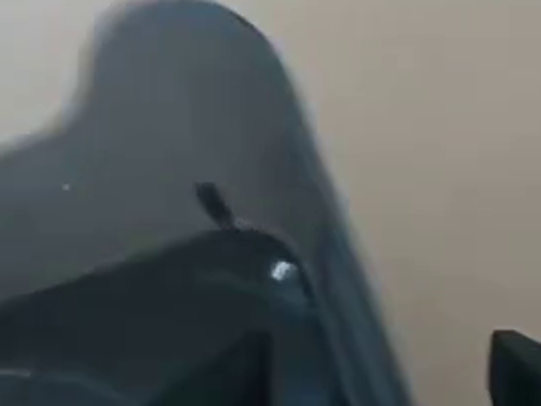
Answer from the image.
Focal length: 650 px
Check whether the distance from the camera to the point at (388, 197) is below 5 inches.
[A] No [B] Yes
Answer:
A
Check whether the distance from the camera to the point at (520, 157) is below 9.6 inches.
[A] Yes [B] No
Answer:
A
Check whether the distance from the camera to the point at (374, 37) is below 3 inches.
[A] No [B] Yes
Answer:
A
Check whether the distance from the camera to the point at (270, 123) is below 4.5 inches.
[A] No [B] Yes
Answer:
A
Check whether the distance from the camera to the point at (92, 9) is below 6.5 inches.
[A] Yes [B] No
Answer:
B
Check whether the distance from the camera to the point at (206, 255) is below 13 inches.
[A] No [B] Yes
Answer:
B
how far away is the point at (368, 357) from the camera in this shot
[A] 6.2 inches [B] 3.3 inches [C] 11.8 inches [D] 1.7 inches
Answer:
A
